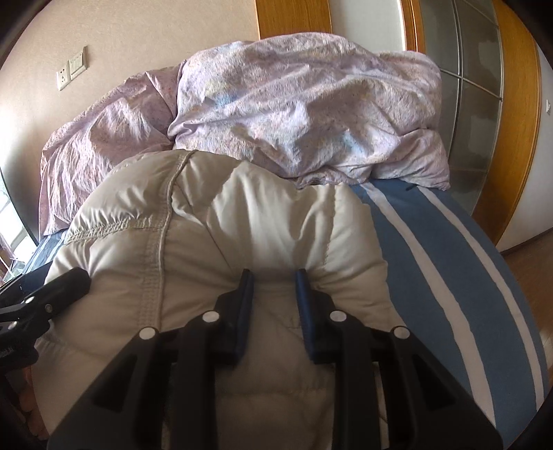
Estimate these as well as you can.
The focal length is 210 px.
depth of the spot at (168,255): 10.8 centimetres
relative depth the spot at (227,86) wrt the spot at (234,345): 24.1 centimetres
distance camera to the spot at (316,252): 11.7 centimetres
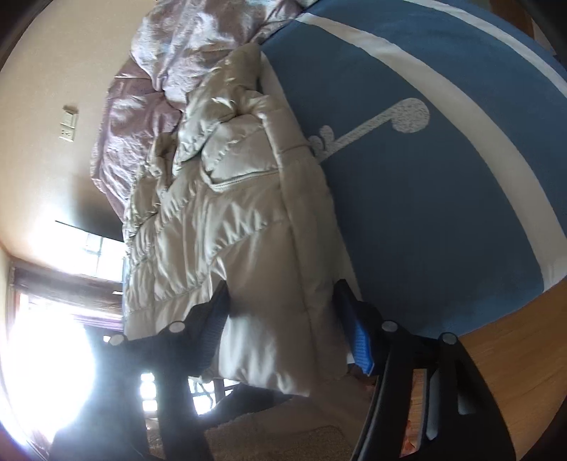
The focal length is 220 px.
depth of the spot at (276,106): 17.9 centimetres
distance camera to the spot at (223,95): 21.2 centimetres
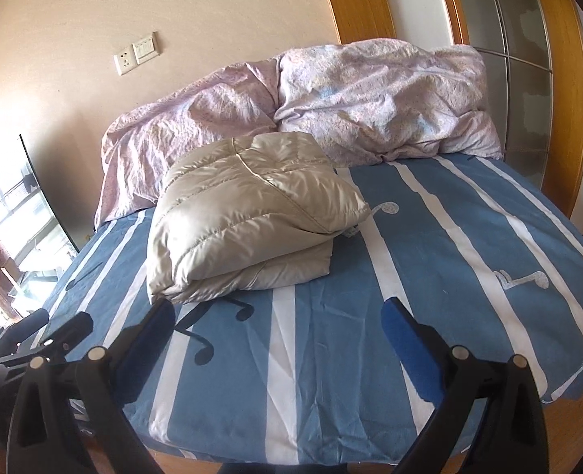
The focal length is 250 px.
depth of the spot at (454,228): 33.0 centimetres
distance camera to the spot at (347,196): 30.3 centimetres
